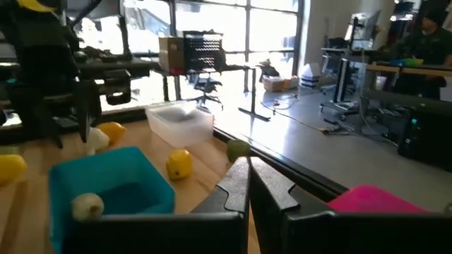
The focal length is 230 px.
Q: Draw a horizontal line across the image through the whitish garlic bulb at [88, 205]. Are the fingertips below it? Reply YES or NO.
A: NO.
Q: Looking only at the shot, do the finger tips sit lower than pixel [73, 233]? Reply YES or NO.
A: NO.
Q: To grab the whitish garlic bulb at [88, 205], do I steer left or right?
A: left
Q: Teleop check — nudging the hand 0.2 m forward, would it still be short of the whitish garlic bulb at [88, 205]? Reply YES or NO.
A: NO.
